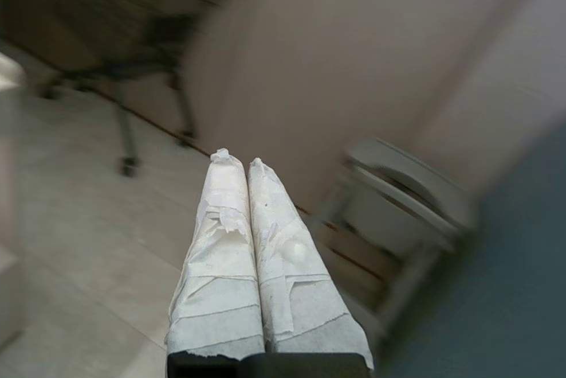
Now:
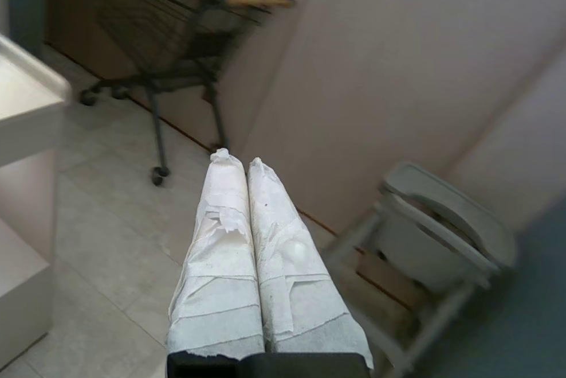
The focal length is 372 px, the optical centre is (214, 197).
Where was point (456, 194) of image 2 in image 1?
[417, 164]
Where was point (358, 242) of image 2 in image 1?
[327, 217]
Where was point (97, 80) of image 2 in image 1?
[57, 72]
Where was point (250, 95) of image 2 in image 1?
[214, 79]
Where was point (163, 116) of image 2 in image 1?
[127, 105]
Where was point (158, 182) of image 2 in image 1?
[127, 172]
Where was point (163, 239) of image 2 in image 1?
[136, 229]
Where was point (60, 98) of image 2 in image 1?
[10, 82]
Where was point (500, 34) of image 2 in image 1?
[449, 6]
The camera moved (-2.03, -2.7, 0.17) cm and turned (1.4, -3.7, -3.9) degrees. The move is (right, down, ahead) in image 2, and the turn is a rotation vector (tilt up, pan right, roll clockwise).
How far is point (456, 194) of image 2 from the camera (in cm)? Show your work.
Match in image 1: (417, 164)
Lens distortion: small
With the camera's turn undone = (417, 164) rotated by (-1.4, 3.7, 3.9) degrees = (451, 187)
Disparity in y = 187 − 194 = -7 px, too small to triangulate
Depth by eye ≈ 132.7 cm
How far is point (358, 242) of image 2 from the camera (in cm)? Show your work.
Match in image 1: (327, 217)
Lens distortion: small
With the camera's turn undone = (327, 217) rotated by (-1.4, 3.7, 3.9) degrees = (352, 235)
Disparity in y = 235 − 242 = -7 px, too small to triangulate
Depth by eye ≈ 125.9 cm
